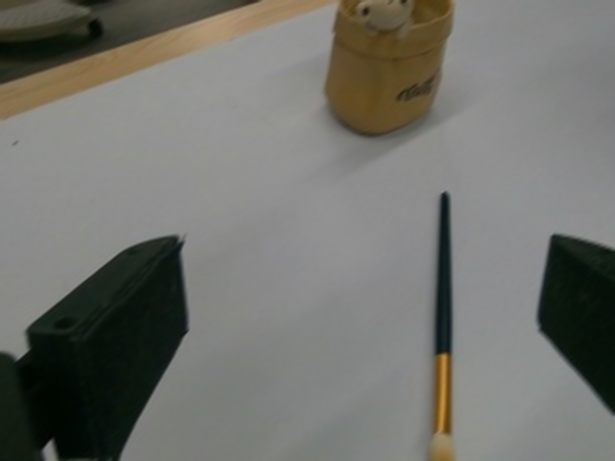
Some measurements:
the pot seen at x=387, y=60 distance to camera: 0.26 metres
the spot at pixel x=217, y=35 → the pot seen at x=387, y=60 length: 0.25 metres
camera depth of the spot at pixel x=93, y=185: 0.28 metres
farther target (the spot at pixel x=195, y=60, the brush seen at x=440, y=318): The spot at pixel x=195, y=60
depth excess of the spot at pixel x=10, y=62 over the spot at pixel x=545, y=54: 1.19 metres
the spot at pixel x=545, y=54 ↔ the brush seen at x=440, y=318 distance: 0.29 metres
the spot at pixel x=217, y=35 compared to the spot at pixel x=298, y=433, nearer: The spot at pixel x=298, y=433
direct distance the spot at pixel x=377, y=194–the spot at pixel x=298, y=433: 0.15 metres
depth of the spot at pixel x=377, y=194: 0.27 metres
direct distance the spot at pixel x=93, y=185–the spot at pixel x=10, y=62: 1.70 metres
